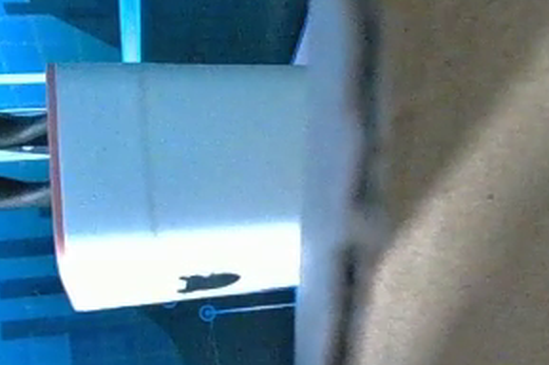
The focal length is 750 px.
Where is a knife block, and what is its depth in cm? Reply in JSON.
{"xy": [177, 160], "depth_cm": 41.6}
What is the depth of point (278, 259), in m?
0.452
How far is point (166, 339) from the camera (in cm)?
77.5
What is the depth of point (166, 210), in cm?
41.0
